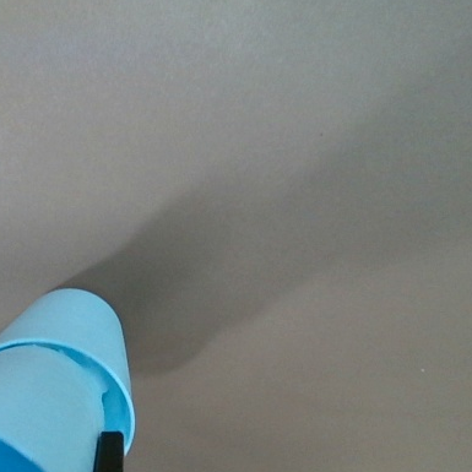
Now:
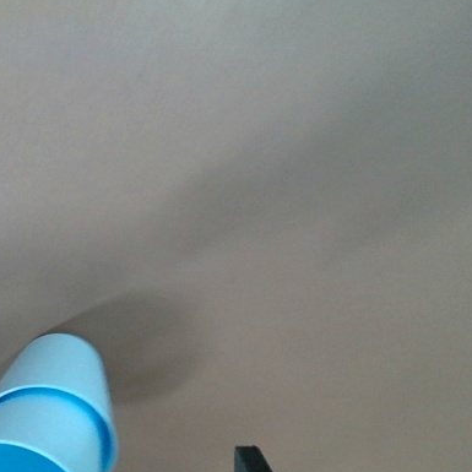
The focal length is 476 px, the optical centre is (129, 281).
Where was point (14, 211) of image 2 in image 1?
[10, 138]
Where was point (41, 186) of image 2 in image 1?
[41, 105]
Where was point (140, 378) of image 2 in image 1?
[169, 344]
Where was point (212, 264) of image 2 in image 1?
[257, 198]
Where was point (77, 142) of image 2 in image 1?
[84, 45]
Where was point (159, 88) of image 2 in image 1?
out of view
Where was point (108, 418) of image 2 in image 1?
[123, 384]
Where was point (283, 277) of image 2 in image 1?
[348, 214]
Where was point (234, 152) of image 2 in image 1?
[284, 49]
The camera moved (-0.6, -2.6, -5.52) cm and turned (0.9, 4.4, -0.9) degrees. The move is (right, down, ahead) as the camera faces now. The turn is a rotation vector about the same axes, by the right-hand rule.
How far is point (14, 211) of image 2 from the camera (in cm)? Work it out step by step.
In image 1: (10, 138)
Lens distortion: small
With the camera's turn undone = (10, 138) rotated by (-0.9, -4.4, 0.9) degrees = (-27, 141)
Shift in y = 141 - 211 = -70 px
Pixels from centre = 141 - 281 = -140 px
Depth = (focal length × move down - pixels from centre × move ahead) / shift = (476 × (-2.6) - (-140) × (-5.52)) / (-70) = (-1237.6 - 772.8) / (-70) = -2010.4 / (-70) = 28.7 cm
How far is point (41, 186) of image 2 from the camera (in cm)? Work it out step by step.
In image 1: (41, 105)
Lens distortion: small
With the camera's turn undone = (41, 105) rotated by (-0.9, -4.4, 0.9) degrees = (6, 109)
Shift in y = 109 - 186 = -77 px
Pixels from centre = 109 - 281 = -172 px
Depth = (focal length × move down - pixels from centre × move ahead) / shift = (476 × (-2.6) - (-172) × (-5.52)) / (-77) = (-1237.6 - 949.44) / (-77) = -2187.04 / (-77) = 28.4 cm
